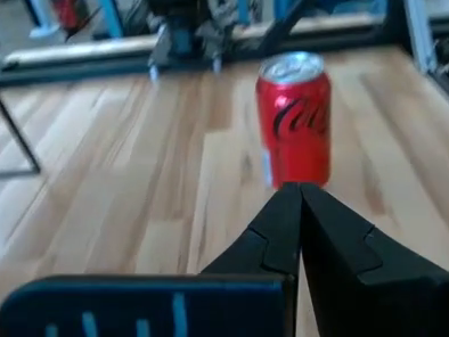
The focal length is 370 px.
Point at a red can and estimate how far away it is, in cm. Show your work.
Location: (295, 135)
Endpoints: (259, 121), (330, 118)
Size in pixels = √((330 − 259)² + (121 − 118)²) = 71 px
Physical size ≈ 6.1 cm
Distance = focal length × physical size / size in pixels = 370 × 6.1 / 71 = 31.8 cm
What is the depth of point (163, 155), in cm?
43.6
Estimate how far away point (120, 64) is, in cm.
64.2
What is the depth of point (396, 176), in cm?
36.7
